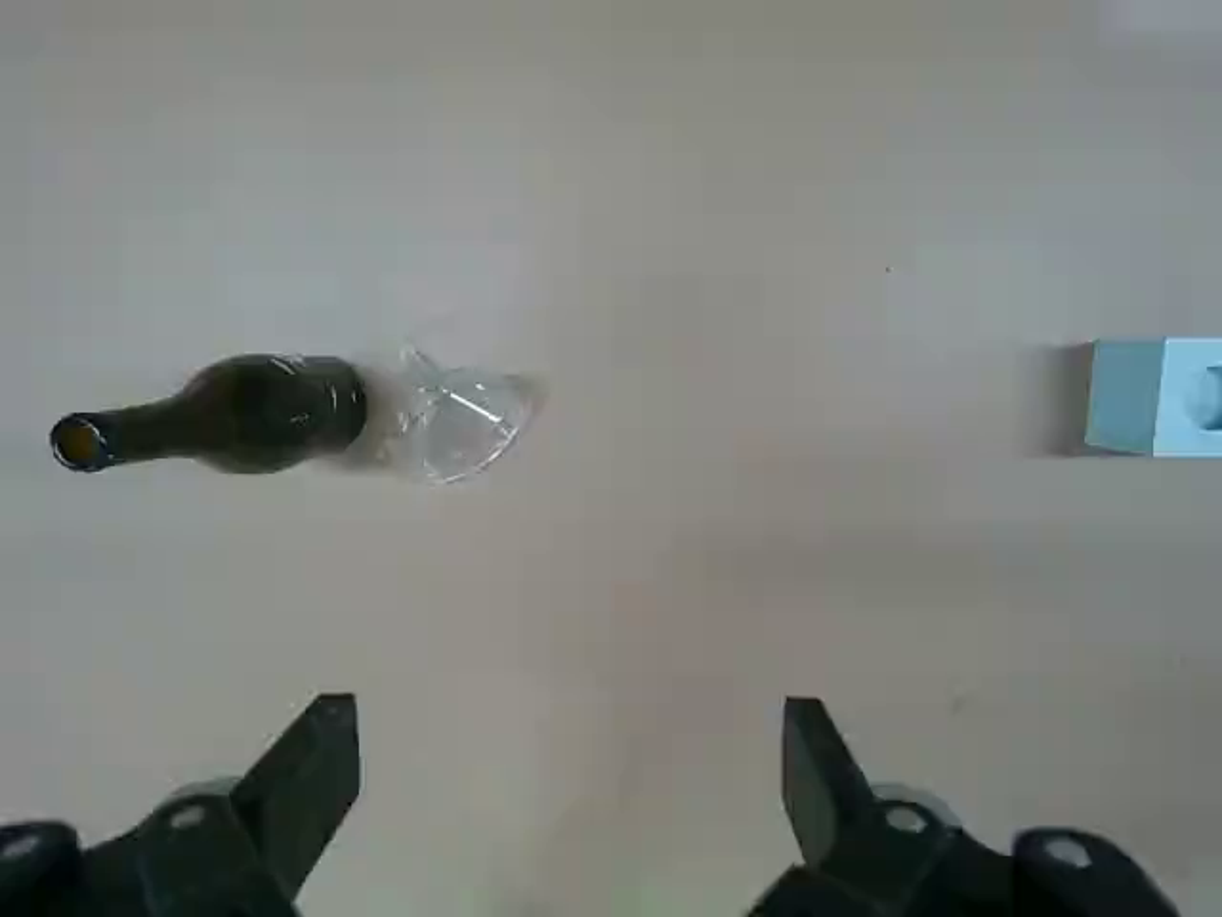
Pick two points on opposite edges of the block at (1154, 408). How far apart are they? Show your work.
Actual span ≈ 9.0 cm
Edge pixels: (1154, 339), (1154, 455)
Apparent span = 455 - 339 = 116 px
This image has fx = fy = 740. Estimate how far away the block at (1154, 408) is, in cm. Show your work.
Depth = focal length · actual span / apparent span = 740 · 9.0 / 116 = 57.4 cm
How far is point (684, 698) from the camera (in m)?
0.675
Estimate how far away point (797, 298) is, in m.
0.627
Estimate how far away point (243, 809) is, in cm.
10.6
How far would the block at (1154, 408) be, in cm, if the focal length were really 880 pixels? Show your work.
Depth = focal length · actual span / apparent span = 880 · 9.0 / 116 = 68.3 cm
